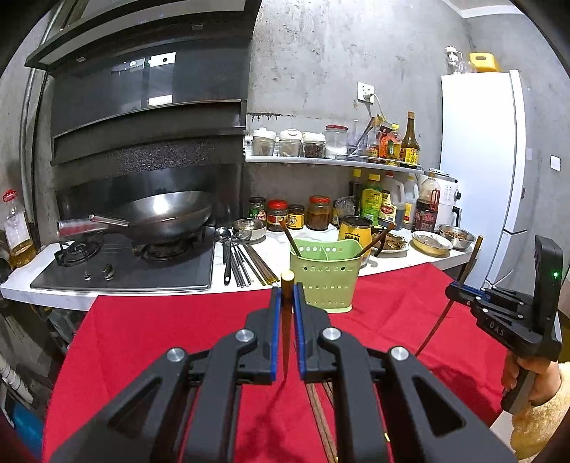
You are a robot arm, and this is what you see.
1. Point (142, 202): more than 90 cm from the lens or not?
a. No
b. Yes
a. No
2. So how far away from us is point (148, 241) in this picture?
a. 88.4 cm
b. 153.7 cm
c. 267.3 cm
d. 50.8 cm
d. 50.8 cm
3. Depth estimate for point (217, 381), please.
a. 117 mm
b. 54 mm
b. 54 mm
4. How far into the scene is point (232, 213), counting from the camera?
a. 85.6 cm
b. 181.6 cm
a. 85.6 cm
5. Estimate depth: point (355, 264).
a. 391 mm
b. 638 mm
a. 391 mm
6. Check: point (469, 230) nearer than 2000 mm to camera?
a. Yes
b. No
a. Yes
